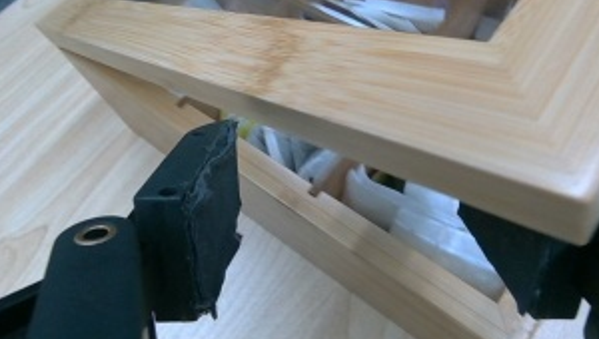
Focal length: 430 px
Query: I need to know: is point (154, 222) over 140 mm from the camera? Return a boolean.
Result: false
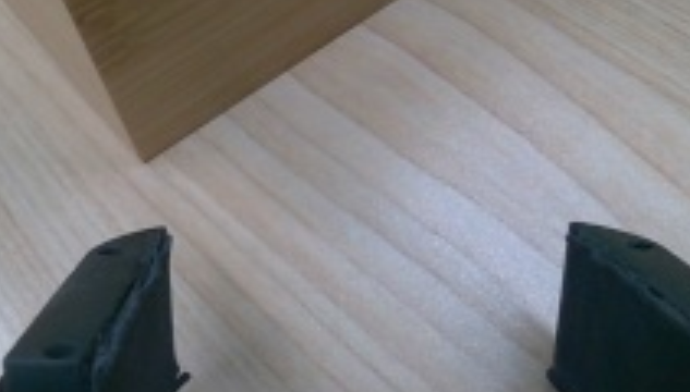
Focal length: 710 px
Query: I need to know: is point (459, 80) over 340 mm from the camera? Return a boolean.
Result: false
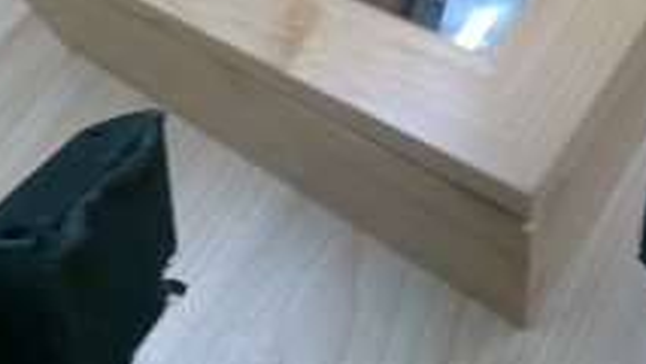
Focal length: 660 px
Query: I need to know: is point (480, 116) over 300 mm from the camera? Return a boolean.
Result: false
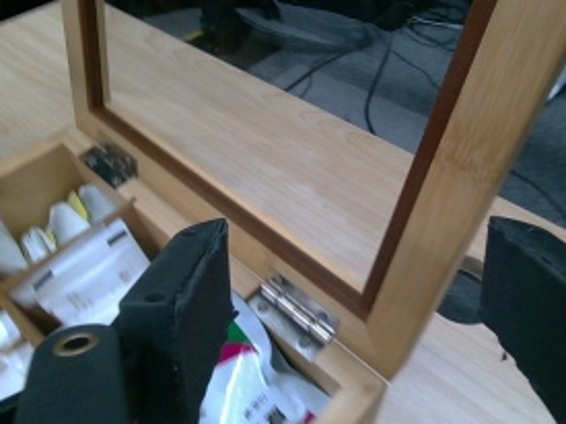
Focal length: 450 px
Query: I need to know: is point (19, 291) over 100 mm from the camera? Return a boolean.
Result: true
